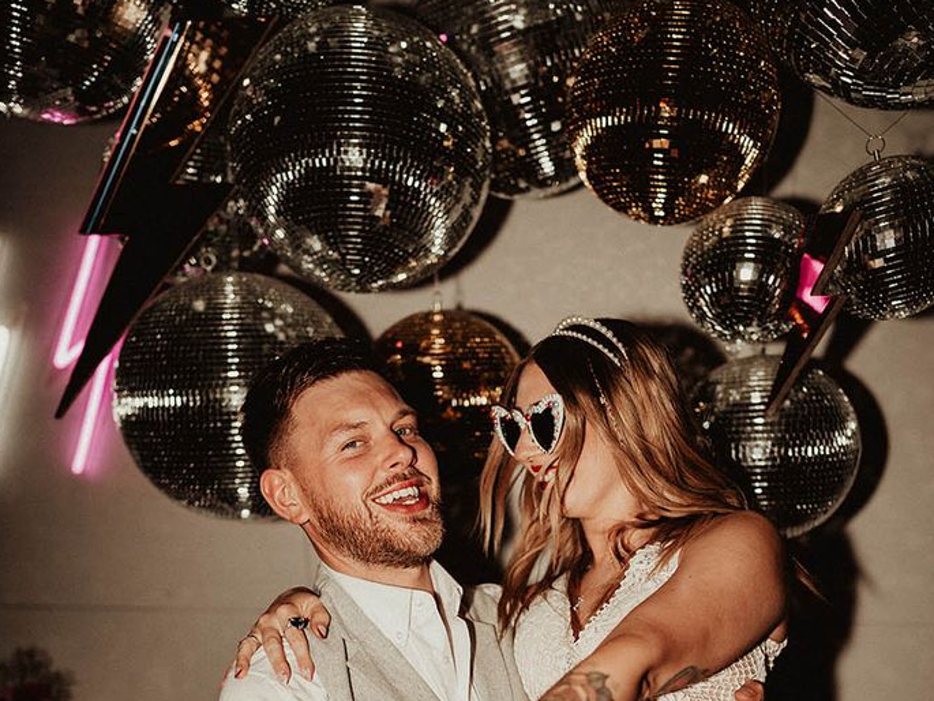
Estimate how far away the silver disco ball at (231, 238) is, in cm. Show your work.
Opposite edges: (180, 262), (275, 262)
Physical size ≈ 33.1 cm
Apparent size = 275 - 180 = 95 px
Focal length ≈ 810 px
Depth = focal length · physical size / apparent size = 810 · 33.1 / 95 = 282.2 cm
